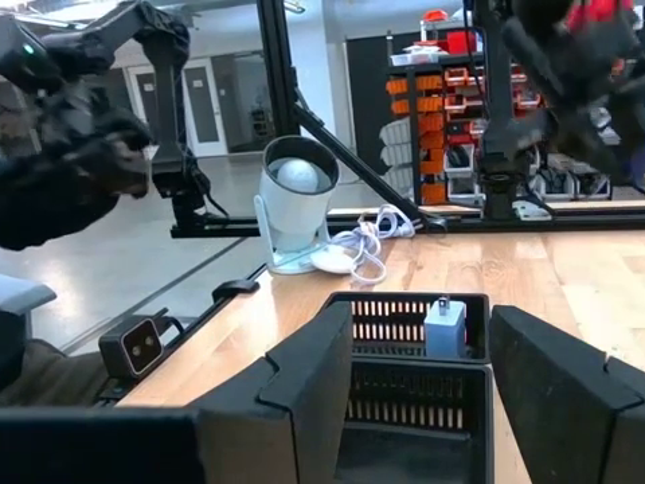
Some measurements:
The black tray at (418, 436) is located 24.4 cm from the end effector's fingertips.
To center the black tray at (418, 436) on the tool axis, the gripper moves 1.9 cm to the right and 18.9 cm down.
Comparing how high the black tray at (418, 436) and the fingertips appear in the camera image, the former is lower.
